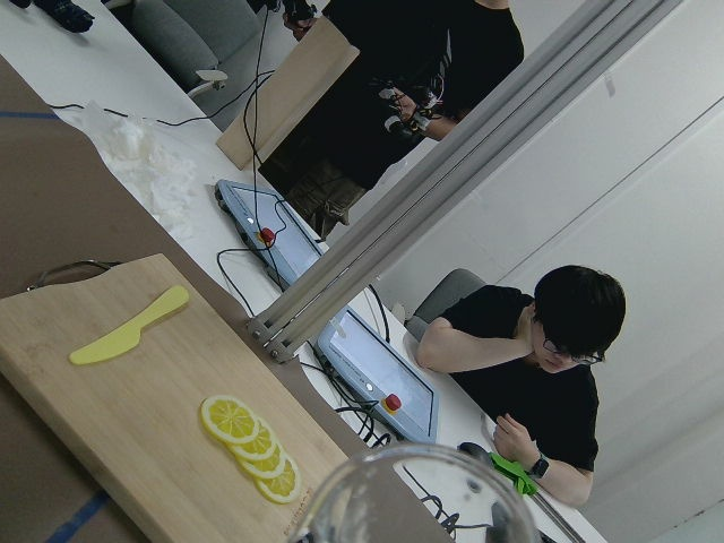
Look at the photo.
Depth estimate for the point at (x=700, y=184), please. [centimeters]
~220.6 centimeters.
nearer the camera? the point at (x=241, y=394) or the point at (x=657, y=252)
The point at (x=241, y=394).
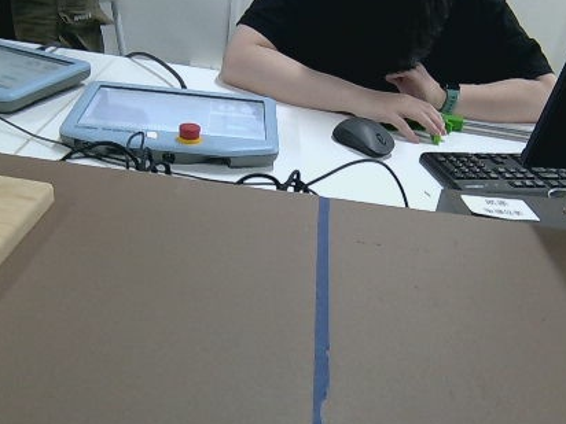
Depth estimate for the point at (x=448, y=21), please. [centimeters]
~117.8 centimeters.
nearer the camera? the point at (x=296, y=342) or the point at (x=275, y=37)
The point at (x=296, y=342).
